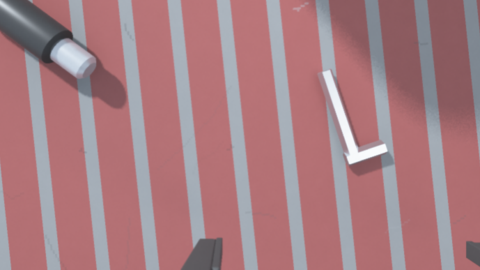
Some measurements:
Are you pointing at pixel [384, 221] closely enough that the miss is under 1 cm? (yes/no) no
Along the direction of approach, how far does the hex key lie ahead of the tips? The forward distance from the fingertips along the gripper's pointing direction to the hex key is 1.4 cm.
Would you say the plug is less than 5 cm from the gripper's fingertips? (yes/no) no
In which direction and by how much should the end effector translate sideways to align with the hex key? I need to move sideways to line up with the hex key, and the move is 0.5 cm to the right.
